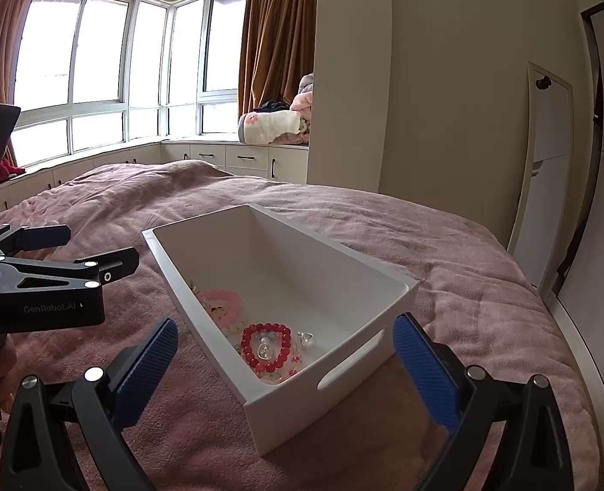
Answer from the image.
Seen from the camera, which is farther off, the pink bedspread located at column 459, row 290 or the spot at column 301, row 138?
the spot at column 301, row 138
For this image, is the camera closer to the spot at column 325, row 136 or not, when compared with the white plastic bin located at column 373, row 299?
nope
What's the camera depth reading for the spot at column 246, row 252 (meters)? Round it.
0.43 m
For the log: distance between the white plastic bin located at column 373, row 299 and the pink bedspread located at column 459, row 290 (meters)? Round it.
0.21 m
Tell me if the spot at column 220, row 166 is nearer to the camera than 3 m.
yep
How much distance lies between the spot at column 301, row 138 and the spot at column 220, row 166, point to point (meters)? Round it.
0.66 m
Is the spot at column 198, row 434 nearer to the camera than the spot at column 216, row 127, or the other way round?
the spot at column 198, row 434
